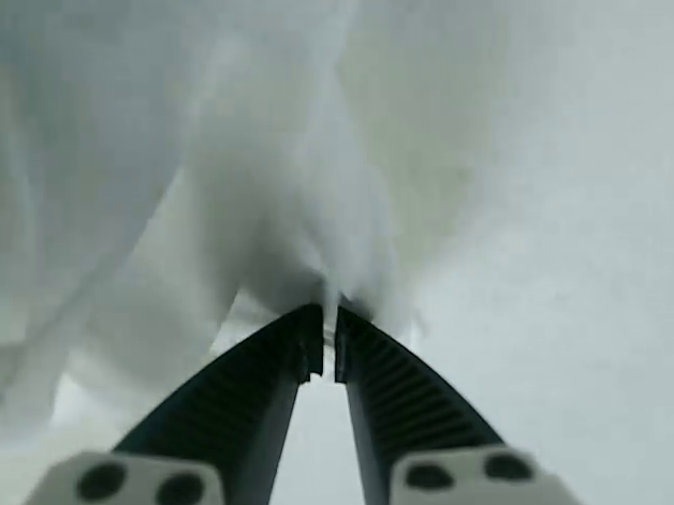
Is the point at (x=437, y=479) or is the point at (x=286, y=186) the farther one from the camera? point at (x=286, y=186)
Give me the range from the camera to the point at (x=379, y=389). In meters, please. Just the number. 0.100
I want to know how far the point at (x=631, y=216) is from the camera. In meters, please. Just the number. 0.116
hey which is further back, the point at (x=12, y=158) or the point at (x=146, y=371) point at (x=146, y=371)
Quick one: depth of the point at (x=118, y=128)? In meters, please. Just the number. 0.104
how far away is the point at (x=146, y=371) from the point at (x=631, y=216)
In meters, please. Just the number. 0.132
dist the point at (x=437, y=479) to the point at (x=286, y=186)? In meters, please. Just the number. 0.068
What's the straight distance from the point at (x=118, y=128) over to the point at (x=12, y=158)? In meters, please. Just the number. 0.026
